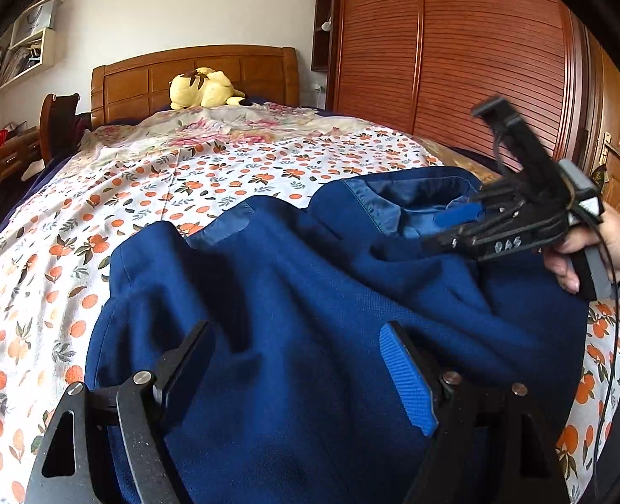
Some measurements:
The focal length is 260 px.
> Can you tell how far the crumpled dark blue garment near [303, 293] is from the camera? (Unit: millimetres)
about 183 millimetres
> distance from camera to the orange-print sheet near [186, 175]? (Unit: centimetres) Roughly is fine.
about 44 centimetres
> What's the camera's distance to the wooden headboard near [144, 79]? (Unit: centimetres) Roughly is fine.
about 104 centimetres
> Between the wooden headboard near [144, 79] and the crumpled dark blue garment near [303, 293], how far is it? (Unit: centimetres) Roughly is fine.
about 167 centimetres
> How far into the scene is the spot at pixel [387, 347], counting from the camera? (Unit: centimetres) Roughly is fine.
about 11 centimetres
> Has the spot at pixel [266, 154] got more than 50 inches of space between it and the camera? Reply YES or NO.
NO
